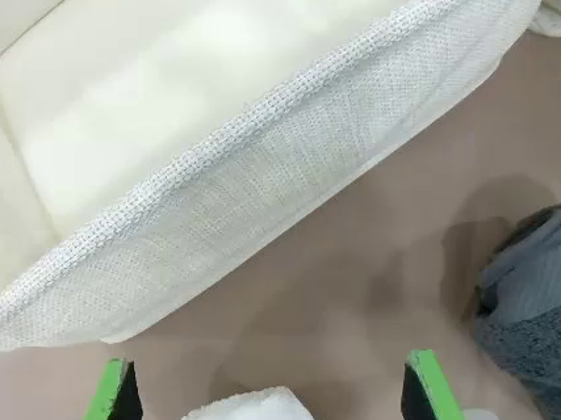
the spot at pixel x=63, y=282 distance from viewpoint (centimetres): 11.9
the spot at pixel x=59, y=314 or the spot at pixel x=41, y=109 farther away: spot at pixel x=41, y=109
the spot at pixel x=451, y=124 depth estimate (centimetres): 24.6
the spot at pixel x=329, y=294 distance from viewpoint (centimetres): 23.8
